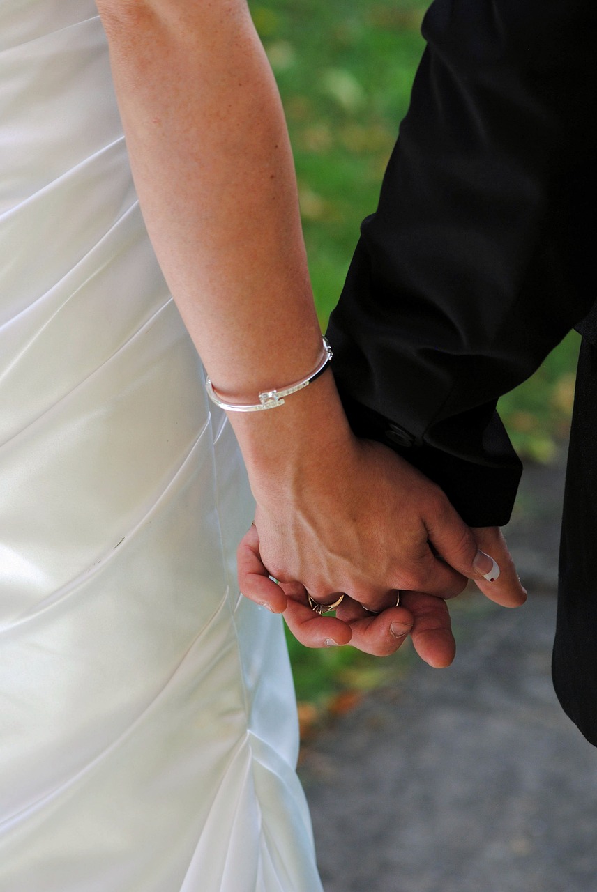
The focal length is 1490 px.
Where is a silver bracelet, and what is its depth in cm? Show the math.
Position in the image: (276, 394)
Edges: (220, 408), (331, 360)
Size in the image = sqrt((331 - 220)^2 + (408 - 360)^2) = 121 px
Physical size ≈ 6.1 cm
Distance from the camera = focal length * physical size / size in the image = 1490 * 6.1 / 121 = 75.1 cm
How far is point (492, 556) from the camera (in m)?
0.852
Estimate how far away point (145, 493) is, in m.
0.803
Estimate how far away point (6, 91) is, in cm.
74.8
